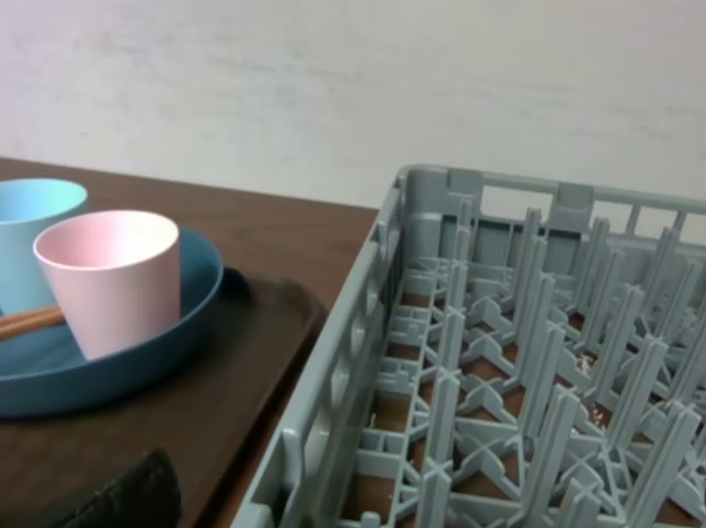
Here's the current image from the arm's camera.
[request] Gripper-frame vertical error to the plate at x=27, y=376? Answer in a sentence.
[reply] The TCP, moving up or down in the end effector's frame to center on the plate at x=27, y=376, needs to go 7.5 cm down.
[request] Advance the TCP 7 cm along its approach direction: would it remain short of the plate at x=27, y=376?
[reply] yes
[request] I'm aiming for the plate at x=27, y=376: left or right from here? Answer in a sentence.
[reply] To bring the tool in line with the plate at x=27, y=376, nudge it left.
